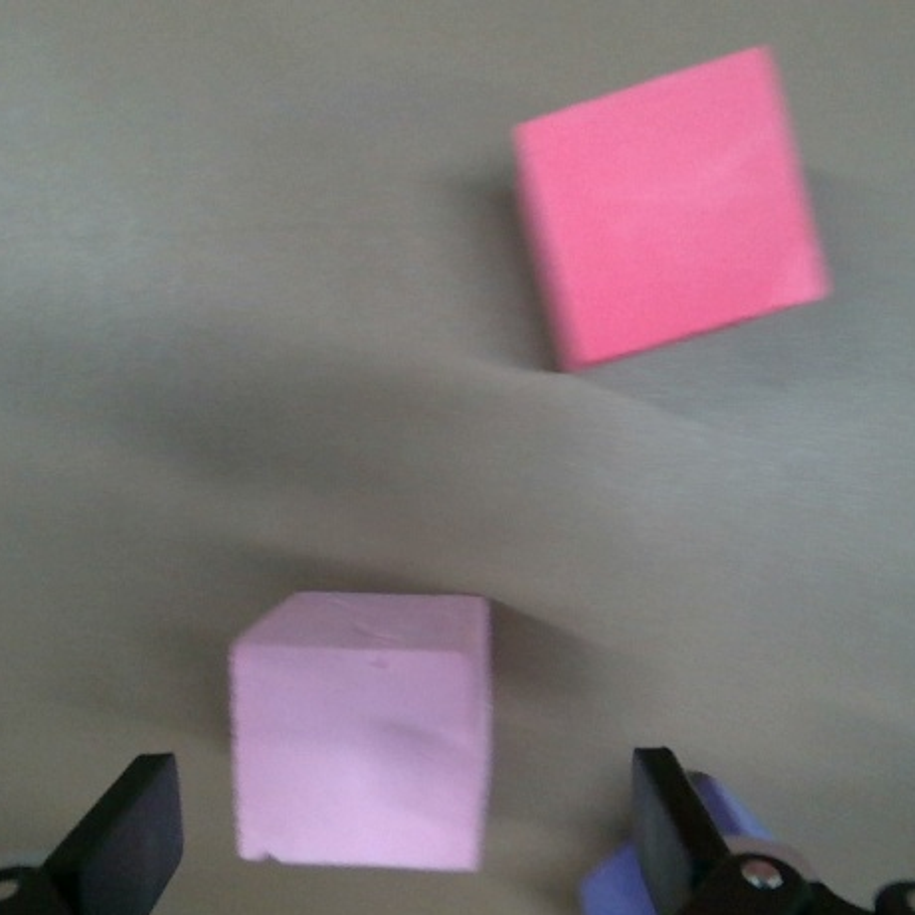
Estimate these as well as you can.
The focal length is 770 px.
Input: Checking alignment with the plain pale pink foam cube located at column 363, row 701: does the arm go left or right? Return JSON.
Output: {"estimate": "left"}
Input: What's the distance from my viewpoint to the plain pale pink foam cube located at column 363, row 701, in m? Return JSON.
Output: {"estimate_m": 0.196}
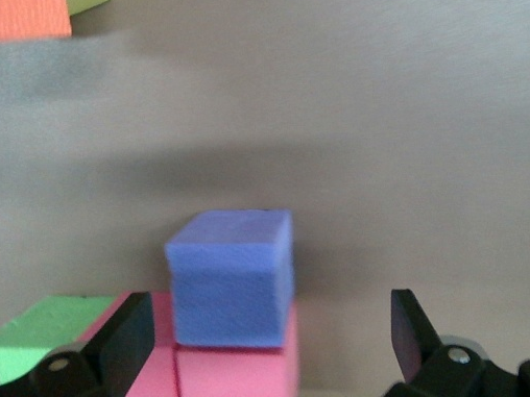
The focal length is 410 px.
Input: Checking alignment with the pale pink block located at column 210, row 371: does the arm go left or right? Return JSON.
Output: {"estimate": "left"}
Input: What's the distance from my viewpoint to the blue block located at column 231, row 256, in m? Return JSON.
Output: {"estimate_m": 0.205}
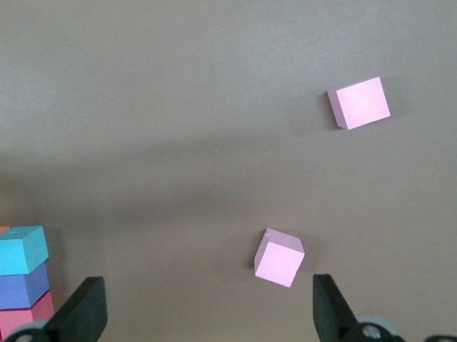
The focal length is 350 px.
Input: Checking alignment with the pink block located at column 360, row 104: does the arm go left or right? Return JSON.
Output: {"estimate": "right"}
Input: What's the distance from my viewpoint to the pink block located at column 360, row 104, in m? Return JSON.
Output: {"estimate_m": 0.494}
